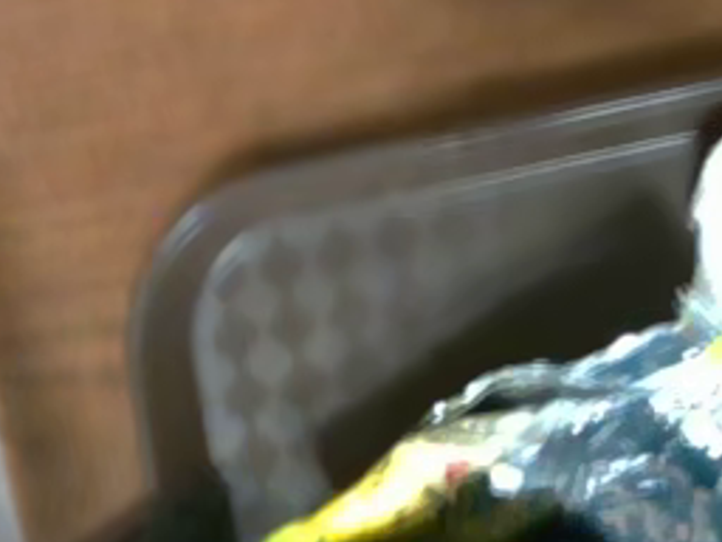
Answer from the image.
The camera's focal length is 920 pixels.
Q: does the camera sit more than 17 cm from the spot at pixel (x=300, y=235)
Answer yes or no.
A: yes
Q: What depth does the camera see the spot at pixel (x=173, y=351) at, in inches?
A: 11.2 in
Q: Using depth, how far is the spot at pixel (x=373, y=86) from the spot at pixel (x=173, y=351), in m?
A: 0.097 m
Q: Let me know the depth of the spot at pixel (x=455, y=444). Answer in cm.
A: 22.5 cm
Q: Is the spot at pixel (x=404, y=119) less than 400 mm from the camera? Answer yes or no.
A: yes
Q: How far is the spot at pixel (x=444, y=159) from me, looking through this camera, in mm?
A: 263 mm
